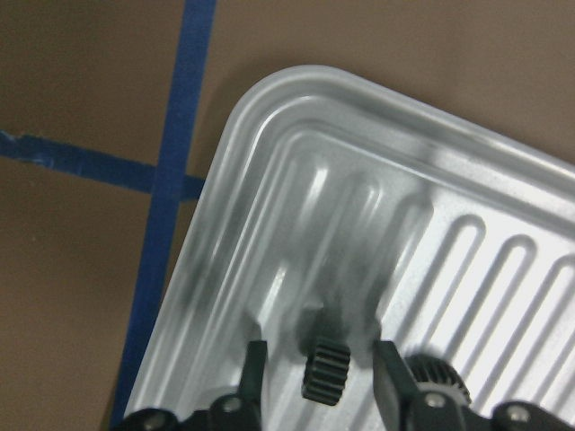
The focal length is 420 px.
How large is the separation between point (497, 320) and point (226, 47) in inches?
5.43

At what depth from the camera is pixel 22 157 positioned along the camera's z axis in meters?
0.145

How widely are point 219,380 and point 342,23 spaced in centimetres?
13.7

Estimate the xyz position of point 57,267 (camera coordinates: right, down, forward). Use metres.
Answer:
(-0.085, 0.019, 0.154)

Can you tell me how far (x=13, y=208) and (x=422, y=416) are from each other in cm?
15.0

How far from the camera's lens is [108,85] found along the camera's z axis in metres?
0.140

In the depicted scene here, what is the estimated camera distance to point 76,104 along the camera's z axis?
0.141 m

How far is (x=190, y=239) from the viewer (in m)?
0.142

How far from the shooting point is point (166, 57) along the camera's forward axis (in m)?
0.138

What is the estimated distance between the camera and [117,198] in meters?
0.148

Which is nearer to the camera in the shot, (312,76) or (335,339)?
(312,76)

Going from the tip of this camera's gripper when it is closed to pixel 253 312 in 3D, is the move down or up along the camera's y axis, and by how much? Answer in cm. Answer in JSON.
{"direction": "up", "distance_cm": 2.1}

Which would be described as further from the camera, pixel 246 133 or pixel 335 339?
pixel 335 339

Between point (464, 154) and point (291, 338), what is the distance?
90mm

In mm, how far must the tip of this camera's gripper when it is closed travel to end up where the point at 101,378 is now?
86

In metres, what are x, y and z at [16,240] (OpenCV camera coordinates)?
(-0.099, 0.009, 0.152)

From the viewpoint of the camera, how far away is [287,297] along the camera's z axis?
15.5 cm

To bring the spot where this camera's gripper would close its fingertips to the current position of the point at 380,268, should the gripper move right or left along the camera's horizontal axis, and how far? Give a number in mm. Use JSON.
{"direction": "right", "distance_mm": 21}

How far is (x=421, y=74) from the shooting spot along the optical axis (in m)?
0.139

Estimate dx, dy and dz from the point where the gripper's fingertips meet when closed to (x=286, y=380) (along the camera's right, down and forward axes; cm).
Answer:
(-1.3, 0.6, 0.2)

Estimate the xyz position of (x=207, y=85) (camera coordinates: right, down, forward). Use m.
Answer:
(-0.027, -0.044, 0.140)

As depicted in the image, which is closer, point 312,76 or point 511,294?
point 312,76

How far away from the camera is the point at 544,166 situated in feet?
0.460

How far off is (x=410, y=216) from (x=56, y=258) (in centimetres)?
12.9

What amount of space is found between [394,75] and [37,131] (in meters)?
0.123
